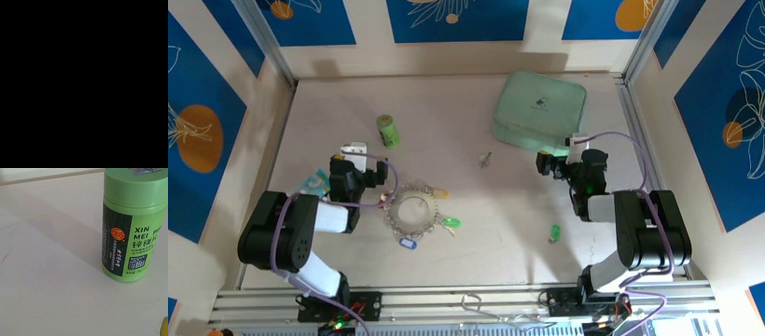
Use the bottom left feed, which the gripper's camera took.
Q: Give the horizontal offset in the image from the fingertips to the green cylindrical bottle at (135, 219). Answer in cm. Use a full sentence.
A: The lateral shift required before the jaws line up with the green cylindrical bottle at (135, 219) is 4.8 centimetres right.
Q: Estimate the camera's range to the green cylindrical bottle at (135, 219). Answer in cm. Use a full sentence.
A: The distance between the lens and the green cylindrical bottle at (135, 219) is 13.0 centimetres.
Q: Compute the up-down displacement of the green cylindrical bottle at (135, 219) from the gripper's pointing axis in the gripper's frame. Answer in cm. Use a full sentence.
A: On the wrist cam picture, the green cylindrical bottle at (135, 219) is away from where the fingers aim, vertically, by 4.2 centimetres up.
